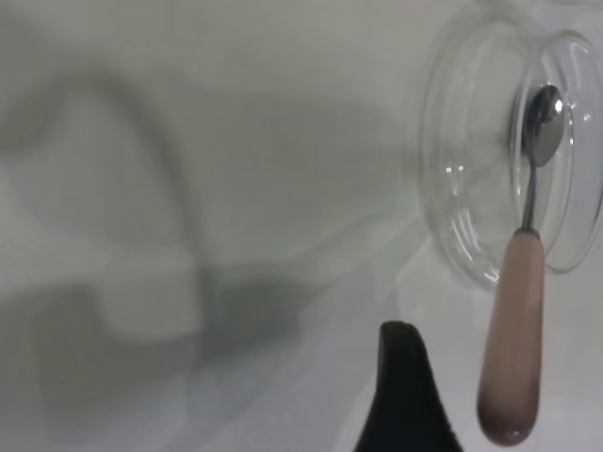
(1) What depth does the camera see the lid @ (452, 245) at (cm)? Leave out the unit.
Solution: 20.0
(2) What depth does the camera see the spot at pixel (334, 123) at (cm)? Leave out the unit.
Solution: 15.5
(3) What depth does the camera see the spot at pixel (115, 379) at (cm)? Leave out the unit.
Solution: 11.7
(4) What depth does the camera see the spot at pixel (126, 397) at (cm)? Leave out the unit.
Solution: 11.9
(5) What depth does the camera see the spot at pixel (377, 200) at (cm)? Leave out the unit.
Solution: 17.0
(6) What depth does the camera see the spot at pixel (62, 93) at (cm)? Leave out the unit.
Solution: 10.5
